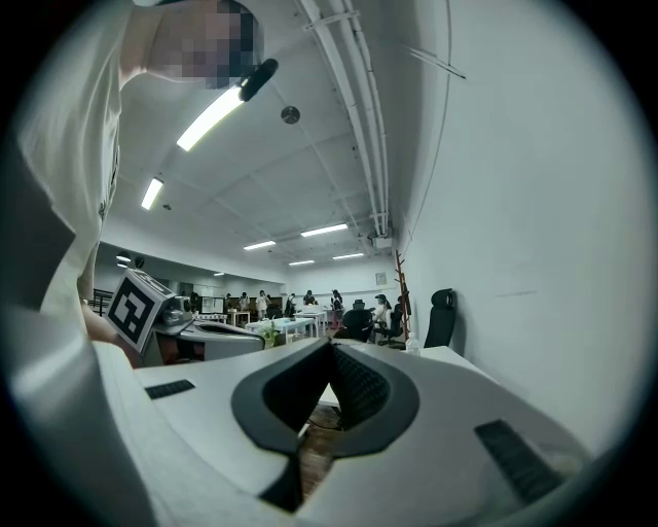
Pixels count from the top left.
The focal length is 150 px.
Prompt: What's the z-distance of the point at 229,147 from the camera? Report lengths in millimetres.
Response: It's 2055 millimetres away.

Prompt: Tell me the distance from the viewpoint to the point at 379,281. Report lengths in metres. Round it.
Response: It's 5.48 metres away.

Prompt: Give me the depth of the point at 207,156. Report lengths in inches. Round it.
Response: 82 inches, roughly.

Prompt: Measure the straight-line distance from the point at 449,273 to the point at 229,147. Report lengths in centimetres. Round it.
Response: Looks like 361 centimetres.

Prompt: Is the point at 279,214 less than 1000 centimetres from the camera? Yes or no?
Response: Yes.

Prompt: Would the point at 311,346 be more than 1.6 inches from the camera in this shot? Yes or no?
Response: Yes.

